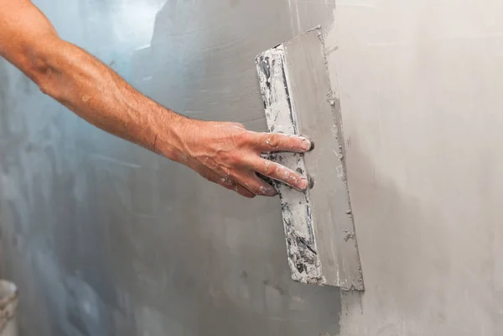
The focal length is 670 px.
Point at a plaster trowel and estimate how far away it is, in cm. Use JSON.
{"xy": [326, 163], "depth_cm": 89.5}
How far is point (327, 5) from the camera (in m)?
0.898
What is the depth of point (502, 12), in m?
0.765
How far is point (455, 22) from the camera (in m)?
0.795
